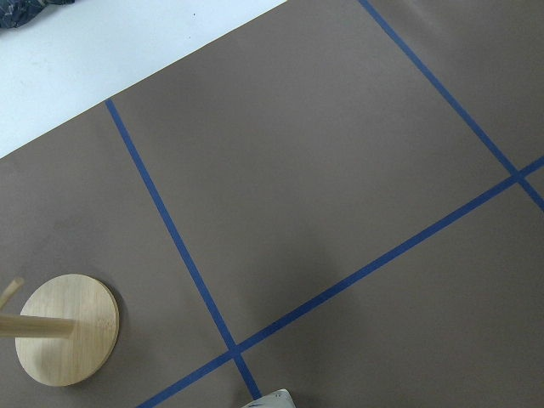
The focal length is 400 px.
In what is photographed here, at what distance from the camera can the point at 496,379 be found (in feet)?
1.359

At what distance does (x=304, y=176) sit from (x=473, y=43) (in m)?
0.299

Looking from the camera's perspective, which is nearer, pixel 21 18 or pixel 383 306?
pixel 383 306

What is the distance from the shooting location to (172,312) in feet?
1.558

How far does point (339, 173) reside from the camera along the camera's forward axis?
505 millimetres

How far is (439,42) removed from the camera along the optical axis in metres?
0.547

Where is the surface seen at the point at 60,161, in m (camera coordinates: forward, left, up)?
(0.557, 0.299, 0.064)

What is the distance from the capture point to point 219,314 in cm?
46.8

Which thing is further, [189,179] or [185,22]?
[185,22]

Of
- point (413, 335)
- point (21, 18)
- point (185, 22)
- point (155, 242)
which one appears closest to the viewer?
point (413, 335)

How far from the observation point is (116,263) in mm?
502

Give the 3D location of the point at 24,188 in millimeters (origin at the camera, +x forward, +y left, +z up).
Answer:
(551, 346, 25)

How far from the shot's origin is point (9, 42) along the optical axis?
2.542ft

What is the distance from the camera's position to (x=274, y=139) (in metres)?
0.530

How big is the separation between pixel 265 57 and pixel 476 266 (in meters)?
0.393

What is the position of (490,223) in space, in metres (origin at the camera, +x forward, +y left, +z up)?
(0.464, -0.257, -0.020)

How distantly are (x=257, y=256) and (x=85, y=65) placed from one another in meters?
0.522

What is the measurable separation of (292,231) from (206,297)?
13.1 cm

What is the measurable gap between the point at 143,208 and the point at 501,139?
466 mm

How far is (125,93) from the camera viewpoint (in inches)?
22.86

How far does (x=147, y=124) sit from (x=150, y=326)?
0.905 feet

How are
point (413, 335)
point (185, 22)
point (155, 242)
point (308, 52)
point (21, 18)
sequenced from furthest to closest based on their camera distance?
point (21, 18) > point (185, 22) > point (308, 52) > point (155, 242) > point (413, 335)

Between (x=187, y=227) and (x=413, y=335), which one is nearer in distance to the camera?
(x=413, y=335)
